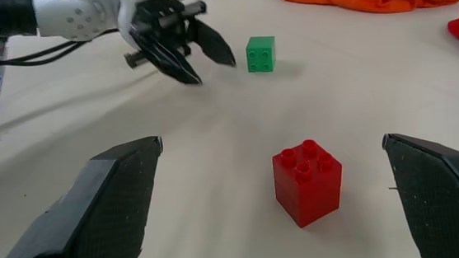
the green cube at (260, 46) breadth	3.3 centimeters
farther from camera (the red cube at (308, 174) vs the green cube at (260, 46))	The green cube
